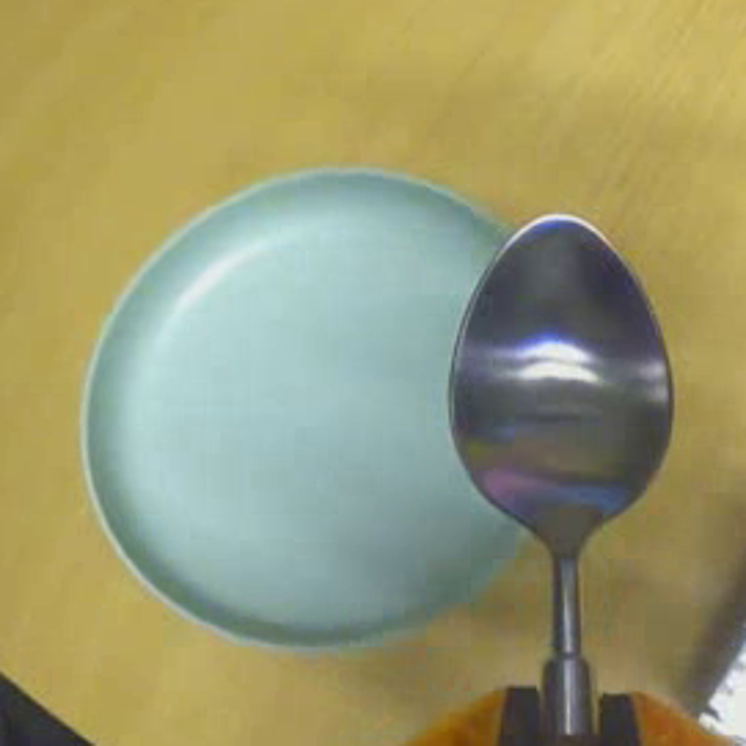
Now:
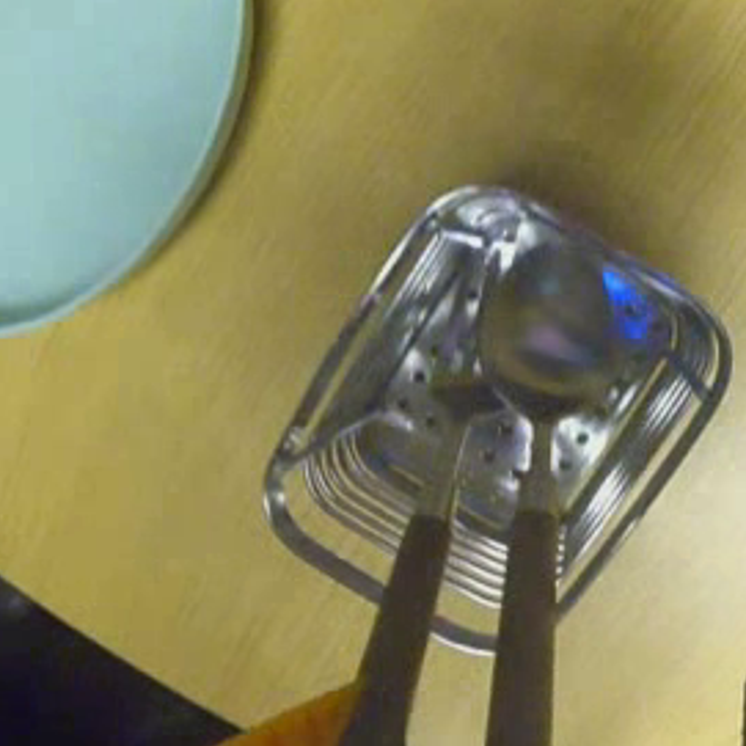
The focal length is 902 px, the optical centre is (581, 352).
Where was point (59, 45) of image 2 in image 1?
[348, 371]
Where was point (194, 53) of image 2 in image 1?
hidden
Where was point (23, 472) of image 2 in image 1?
out of view
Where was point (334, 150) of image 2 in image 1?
hidden
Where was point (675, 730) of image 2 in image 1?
out of view
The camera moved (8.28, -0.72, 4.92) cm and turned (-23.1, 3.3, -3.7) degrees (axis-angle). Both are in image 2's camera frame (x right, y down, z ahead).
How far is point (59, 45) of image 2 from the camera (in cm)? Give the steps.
Same point in image 1: (348, 371)
Lens distortion: too large to triangulate
Depth by eye: about 27.5 cm
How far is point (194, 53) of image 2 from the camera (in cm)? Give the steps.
Same point in image 1: hidden, so can't triangulate
Depth by eye: about 27.0 cm
